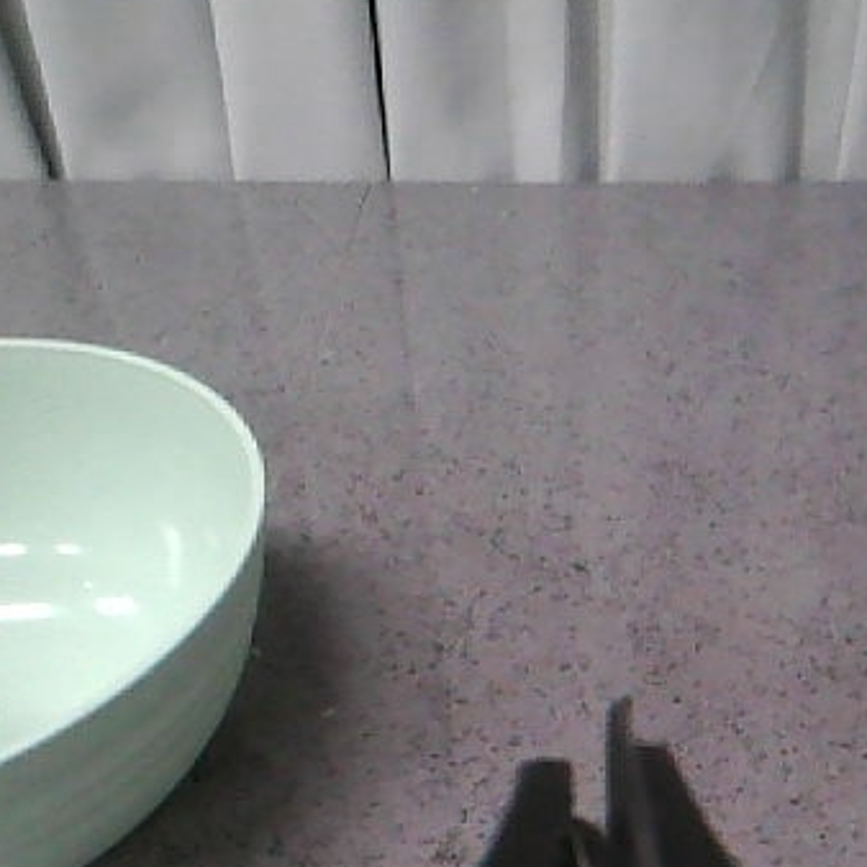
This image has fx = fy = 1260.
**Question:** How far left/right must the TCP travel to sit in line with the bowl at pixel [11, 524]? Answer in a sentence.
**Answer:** The TCP must translate sideways to align with the bowl at pixel [11, 524], by 192 mm to the left.

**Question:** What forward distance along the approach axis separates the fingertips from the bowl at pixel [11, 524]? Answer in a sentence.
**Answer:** Looking down the gripper's axis, the fingertips are behind the bowl at pixel [11, 524] by 292 mm.

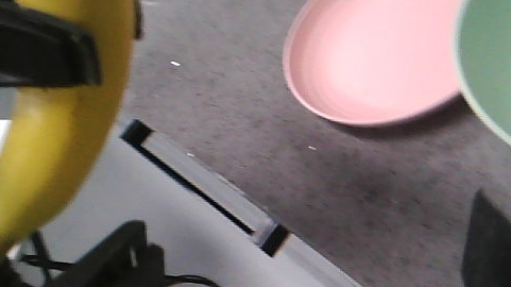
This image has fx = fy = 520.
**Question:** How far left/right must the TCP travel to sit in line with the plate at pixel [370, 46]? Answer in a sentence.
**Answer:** The TCP must translate sideways to align with the plate at pixel [370, 46], by 57 mm to the right.

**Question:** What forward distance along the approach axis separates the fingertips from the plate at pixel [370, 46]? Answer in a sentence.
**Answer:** Looking down the gripper's axis, the fingertips are behind the plate at pixel [370, 46] by 355 mm.

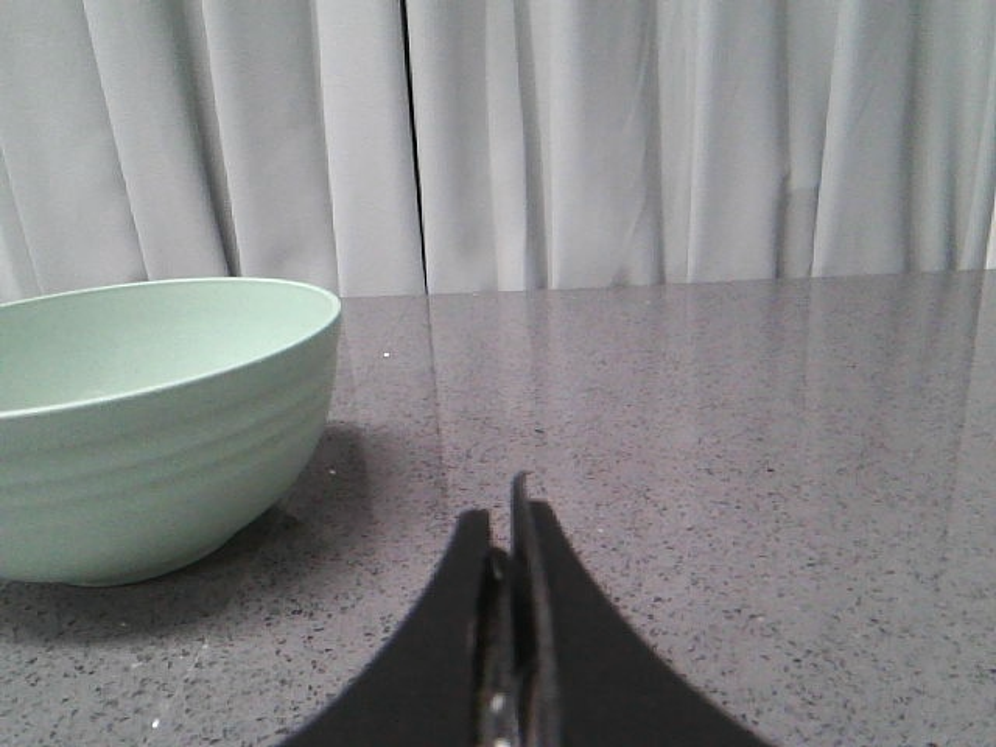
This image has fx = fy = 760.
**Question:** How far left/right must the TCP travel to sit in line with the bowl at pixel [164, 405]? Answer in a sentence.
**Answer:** The TCP must translate sideways to align with the bowl at pixel [164, 405], by 112 mm to the left.

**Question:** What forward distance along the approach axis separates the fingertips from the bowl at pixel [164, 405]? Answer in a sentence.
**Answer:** Looking down the gripper's axis, the fingertips are behind the bowl at pixel [164, 405] by 132 mm.

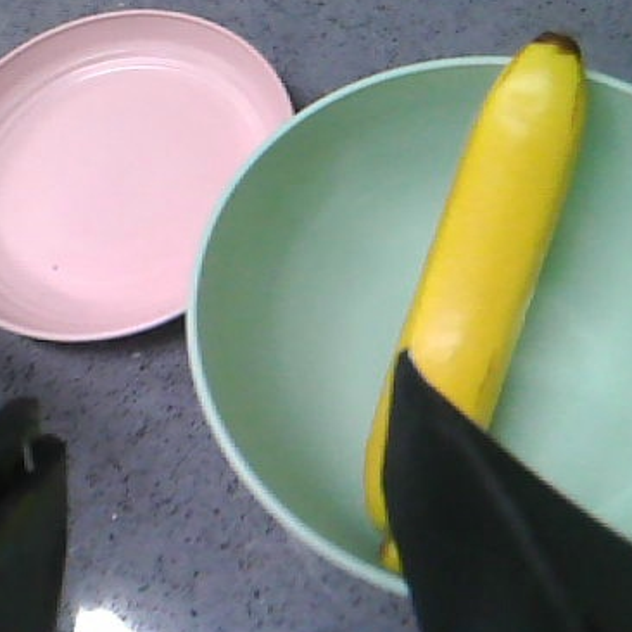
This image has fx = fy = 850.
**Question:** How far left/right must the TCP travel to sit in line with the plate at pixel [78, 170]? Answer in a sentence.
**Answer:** The TCP must translate sideways to align with the plate at pixel [78, 170], by 72 mm to the left.

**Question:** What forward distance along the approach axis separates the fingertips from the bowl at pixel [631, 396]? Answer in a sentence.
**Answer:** Looking down the gripper's axis, the fingertips are behind the bowl at pixel [631, 396] by 183 mm.

